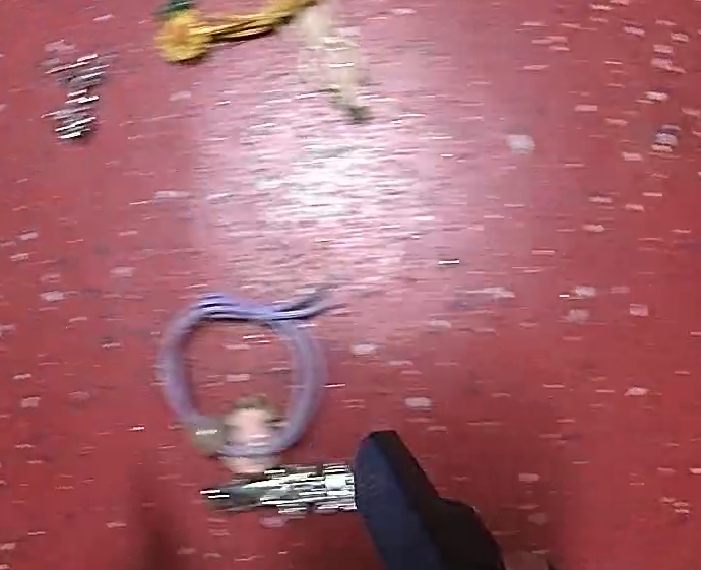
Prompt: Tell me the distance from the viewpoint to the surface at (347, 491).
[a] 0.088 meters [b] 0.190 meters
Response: b

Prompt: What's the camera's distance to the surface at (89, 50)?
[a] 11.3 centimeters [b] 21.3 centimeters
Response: b

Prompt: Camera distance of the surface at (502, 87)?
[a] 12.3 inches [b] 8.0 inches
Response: b

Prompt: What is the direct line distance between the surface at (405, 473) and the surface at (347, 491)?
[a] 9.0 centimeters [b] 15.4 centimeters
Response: a

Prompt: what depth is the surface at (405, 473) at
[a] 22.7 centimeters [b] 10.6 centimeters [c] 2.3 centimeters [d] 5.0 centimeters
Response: b

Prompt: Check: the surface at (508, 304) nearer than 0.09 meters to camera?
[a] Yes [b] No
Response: b

